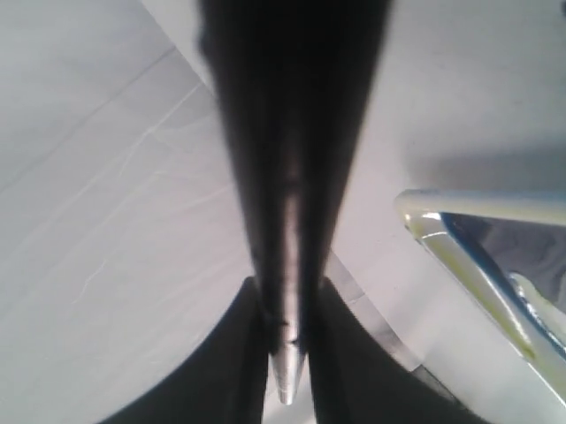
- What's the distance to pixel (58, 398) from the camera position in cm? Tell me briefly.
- I'd say 60.2 cm.
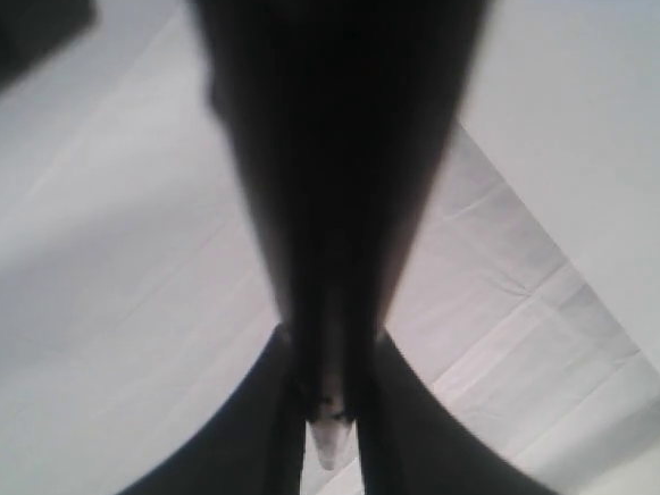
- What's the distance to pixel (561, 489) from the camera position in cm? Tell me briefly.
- I'd say 103.5 cm.
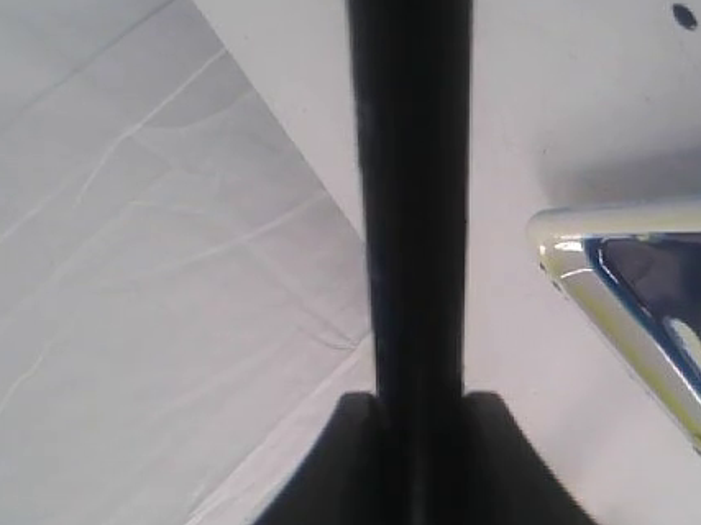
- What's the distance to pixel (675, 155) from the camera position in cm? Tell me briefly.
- I'd say 16.3 cm.
